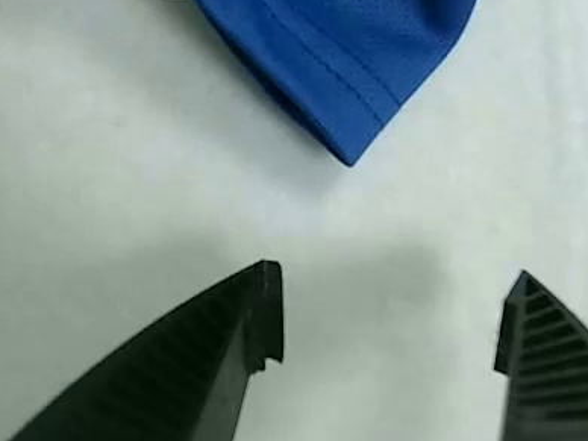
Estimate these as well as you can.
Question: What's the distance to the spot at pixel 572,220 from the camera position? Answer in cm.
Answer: 14.0cm

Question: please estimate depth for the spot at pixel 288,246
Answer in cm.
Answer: 14.0cm

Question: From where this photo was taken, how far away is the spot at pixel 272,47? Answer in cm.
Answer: 13.8cm

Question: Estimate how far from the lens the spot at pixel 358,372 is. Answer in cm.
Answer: 13.9cm

